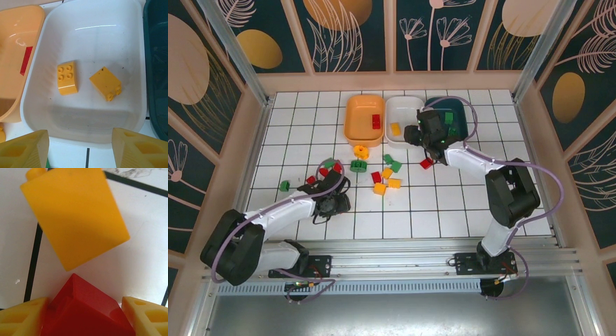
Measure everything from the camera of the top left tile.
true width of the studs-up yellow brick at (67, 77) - 1.2 inches
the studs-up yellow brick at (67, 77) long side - 2.3 inches
